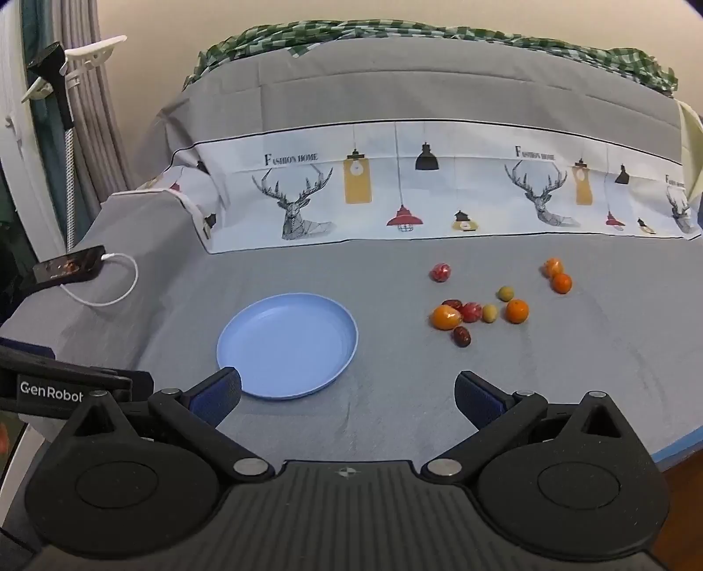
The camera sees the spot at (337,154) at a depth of 73 cm.
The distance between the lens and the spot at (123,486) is 4 cm.
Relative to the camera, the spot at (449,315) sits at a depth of 46 cm.
